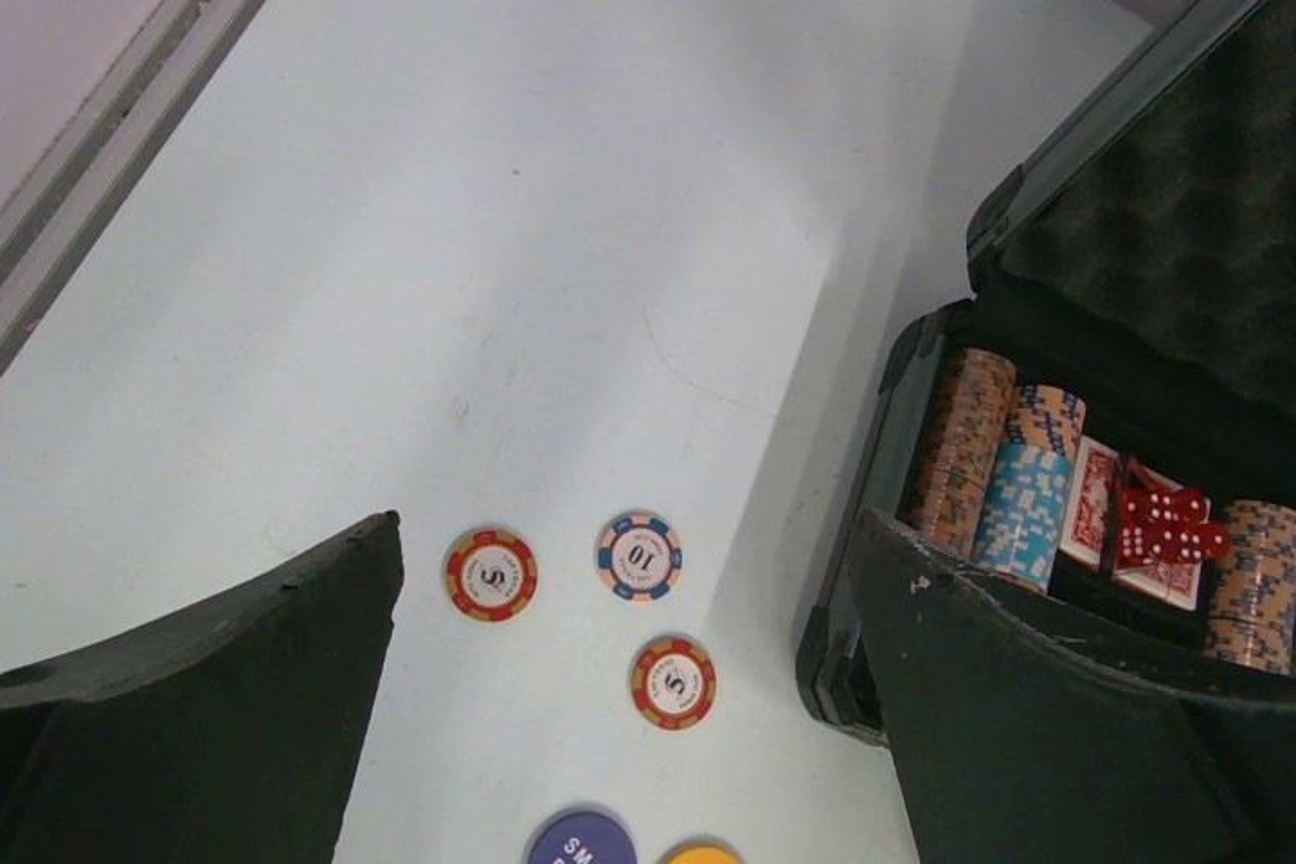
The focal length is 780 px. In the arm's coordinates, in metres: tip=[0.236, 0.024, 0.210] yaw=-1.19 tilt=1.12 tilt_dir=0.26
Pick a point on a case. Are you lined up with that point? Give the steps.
Case: at (1178, 238)
Where the gripper would land if lowered vertically: (514, 582)
Offset right in the image ≈ 0.282 m
Offset up in the image ≈ 0.150 m
Image right, in the arm's axes = (cos(yaw), sin(yaw)) = (cos(-1.19), sin(-1.19)) = (0.372, -0.928)
Image up, in the arm's axes = (-sin(yaw), cos(yaw)) = (0.928, 0.372)
Move = offset right * image right + offset up * image up = 0.282 * (0.372, -0.928) + 0.150 * (0.928, 0.372) = (0.244, -0.206) m
Target = tip + move = (0.236, 0.024) + (0.244, -0.206) = (0.480, -0.182) m
Distance to move = sqrt(0.244^2 + (-0.206)^2) = 0.319 m
Lined up (within 0.02 m)? 0.319 >= 0.02, so no
